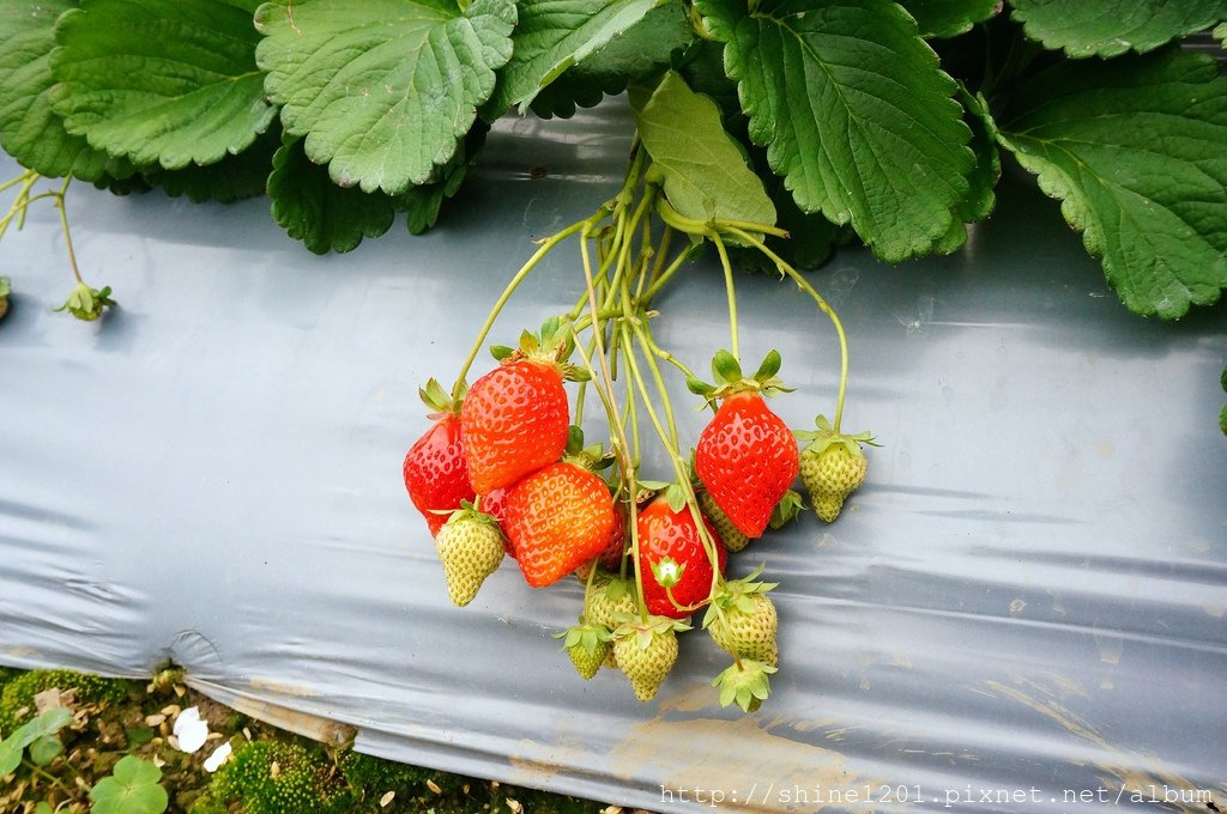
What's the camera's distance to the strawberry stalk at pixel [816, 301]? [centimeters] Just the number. 41.9
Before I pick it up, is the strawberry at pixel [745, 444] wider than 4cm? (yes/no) no
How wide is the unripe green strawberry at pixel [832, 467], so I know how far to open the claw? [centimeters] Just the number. 1.9
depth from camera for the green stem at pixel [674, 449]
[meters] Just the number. 0.382
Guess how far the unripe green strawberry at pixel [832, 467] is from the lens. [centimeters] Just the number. 38.8
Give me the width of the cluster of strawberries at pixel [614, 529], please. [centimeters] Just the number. 11.7
